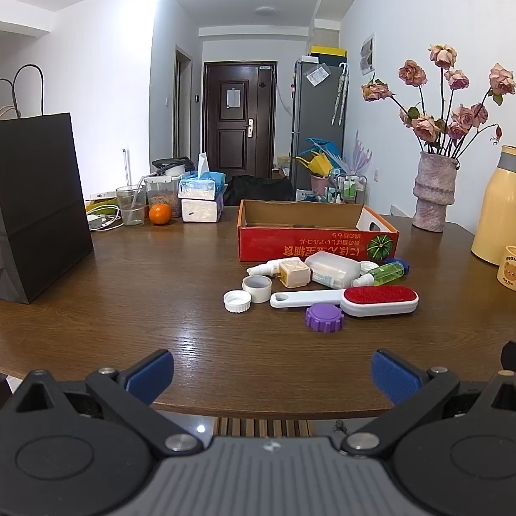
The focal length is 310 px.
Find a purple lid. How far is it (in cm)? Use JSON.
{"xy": [324, 317], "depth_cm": 42.1}
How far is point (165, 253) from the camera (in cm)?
63.8
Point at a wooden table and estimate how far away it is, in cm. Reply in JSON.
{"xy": [150, 322], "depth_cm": 42.1}
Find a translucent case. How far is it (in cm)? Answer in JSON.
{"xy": [332, 270], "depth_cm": 51.5}
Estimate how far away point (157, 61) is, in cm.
248.1
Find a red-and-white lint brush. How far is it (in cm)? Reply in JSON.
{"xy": [375, 300], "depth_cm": 44.5}
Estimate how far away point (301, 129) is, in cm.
313.2
